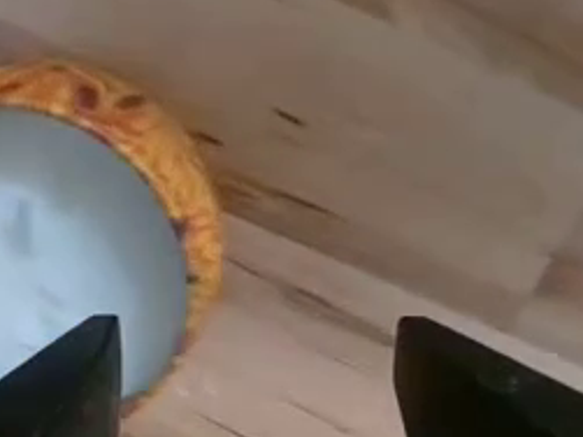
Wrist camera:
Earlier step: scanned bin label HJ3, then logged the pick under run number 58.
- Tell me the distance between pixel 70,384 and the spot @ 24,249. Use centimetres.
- 4.3 cm
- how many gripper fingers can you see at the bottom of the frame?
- There are two gripper fingers visible.
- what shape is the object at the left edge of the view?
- round, partly cut off
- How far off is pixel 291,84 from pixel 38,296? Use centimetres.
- 5.9 cm
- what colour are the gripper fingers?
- The gripper fingers are black.
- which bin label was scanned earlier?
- HJ3
